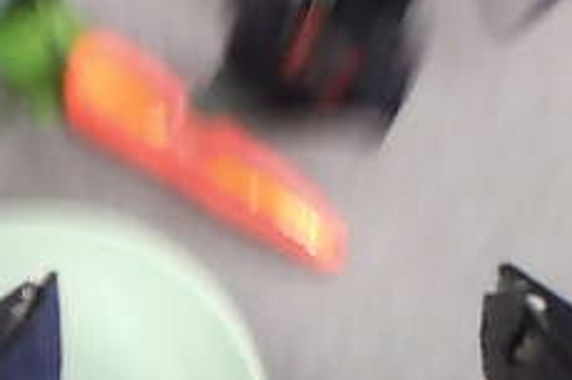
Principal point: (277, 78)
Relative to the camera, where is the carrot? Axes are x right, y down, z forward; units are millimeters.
(-34, 31, 475)
